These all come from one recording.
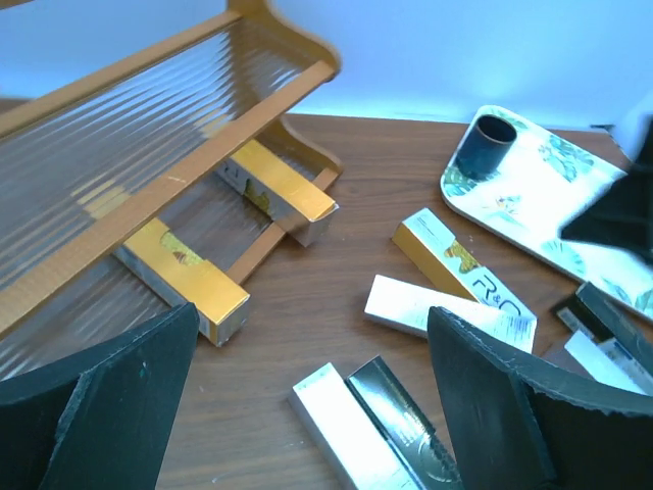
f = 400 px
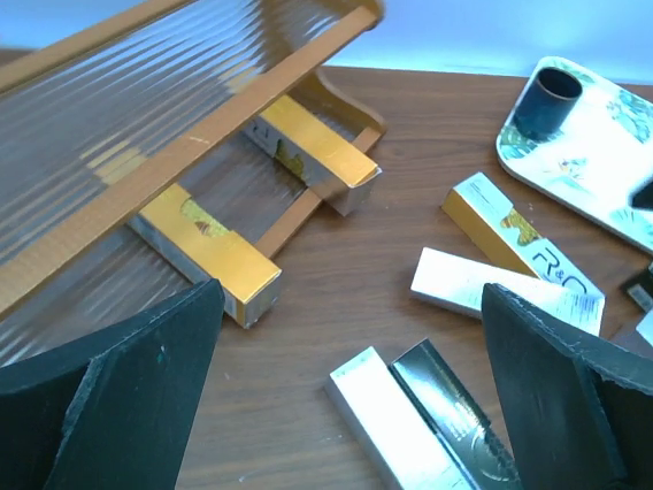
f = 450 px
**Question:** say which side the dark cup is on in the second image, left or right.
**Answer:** Right.

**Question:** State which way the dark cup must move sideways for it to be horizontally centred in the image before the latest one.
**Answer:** Left.

